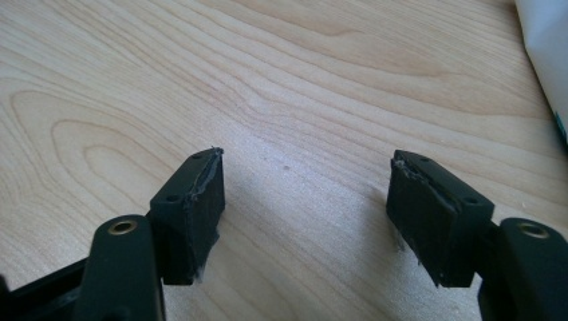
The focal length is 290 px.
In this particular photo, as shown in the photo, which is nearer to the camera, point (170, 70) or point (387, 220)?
point (387, 220)

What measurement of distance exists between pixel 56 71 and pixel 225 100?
0.085 metres

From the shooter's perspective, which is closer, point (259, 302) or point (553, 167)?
point (259, 302)

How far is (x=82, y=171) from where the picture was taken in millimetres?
113

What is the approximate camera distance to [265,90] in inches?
5.23

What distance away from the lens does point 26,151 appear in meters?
0.117

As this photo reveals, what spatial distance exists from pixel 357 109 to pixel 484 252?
0.257 feet

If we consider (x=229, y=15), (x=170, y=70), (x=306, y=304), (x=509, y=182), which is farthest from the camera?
(x=229, y=15)

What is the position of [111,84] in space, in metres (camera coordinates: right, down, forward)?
(-0.079, -0.036, 0.134)

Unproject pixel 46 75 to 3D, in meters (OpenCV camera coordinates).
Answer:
(-0.112, -0.041, 0.137)

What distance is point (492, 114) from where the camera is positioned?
128 mm

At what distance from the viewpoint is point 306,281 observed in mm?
94

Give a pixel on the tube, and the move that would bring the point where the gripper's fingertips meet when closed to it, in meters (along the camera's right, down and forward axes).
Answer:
(545, 47), offset (0.111, -0.060, 0.020)

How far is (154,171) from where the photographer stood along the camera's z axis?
113 millimetres

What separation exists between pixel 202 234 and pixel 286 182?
0.044 metres

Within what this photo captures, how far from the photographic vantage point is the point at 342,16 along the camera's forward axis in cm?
15.9

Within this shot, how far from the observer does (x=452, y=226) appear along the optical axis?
0.065 metres

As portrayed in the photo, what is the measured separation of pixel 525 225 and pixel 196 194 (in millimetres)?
74
